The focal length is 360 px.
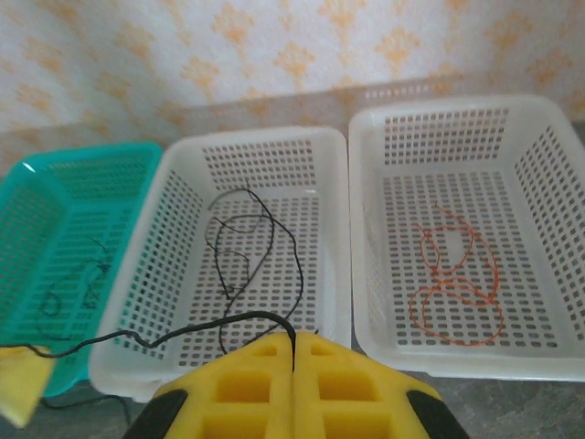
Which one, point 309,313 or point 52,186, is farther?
point 52,186

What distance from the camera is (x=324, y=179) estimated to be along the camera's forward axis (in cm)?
53.7

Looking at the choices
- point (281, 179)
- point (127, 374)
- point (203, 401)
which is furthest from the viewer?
point (281, 179)

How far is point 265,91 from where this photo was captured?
55.1 centimetres

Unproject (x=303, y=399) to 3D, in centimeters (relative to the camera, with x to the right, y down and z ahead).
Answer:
(0.1, 3.2, 6.1)

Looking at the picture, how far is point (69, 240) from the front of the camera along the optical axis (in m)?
0.590

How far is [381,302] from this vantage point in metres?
0.435

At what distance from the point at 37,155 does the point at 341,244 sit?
0.517 meters

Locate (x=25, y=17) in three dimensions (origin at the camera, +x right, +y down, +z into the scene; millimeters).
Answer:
(-358, -263, 470)

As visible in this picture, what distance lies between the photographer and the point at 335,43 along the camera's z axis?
1.596 ft

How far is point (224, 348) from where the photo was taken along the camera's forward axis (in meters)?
0.438

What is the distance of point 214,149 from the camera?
52.9 centimetres

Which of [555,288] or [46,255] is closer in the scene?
[555,288]

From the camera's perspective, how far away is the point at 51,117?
23.77 inches

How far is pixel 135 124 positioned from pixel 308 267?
0.390 m

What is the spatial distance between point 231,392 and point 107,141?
0.683 meters

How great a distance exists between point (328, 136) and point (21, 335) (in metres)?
0.516

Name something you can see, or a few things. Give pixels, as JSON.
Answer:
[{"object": "orange-red cable", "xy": [457, 278]}, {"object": "thin black cable", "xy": [96, 266]}]
